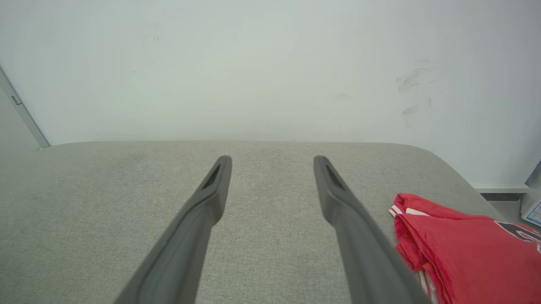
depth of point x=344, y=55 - 574 mm
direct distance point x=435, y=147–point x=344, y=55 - 452 mm
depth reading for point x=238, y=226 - 290 mm
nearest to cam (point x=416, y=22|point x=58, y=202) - point x=58, y=202
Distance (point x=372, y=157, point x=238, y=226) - 317 mm
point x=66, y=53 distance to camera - 643 mm
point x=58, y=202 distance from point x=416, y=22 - 884 mm
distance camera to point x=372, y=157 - 438 mm
